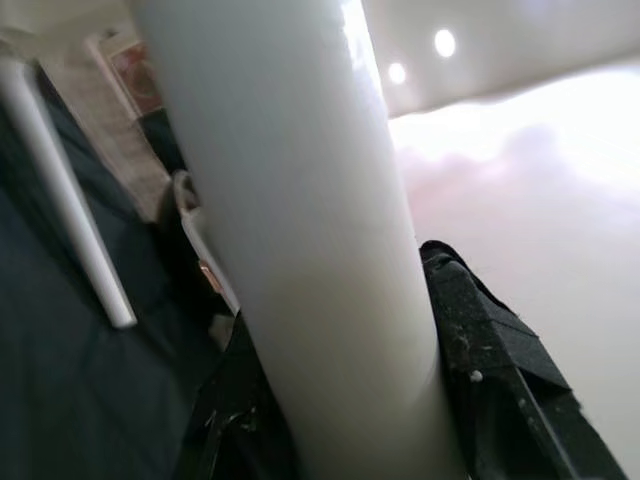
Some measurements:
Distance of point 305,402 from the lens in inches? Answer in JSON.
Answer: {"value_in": 2.5}
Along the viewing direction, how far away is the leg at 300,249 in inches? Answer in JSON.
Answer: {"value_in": 2.2}
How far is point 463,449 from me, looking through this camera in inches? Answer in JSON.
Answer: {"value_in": 2.5}
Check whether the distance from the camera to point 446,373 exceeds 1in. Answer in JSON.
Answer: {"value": true}
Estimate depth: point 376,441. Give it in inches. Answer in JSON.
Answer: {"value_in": 2.4}
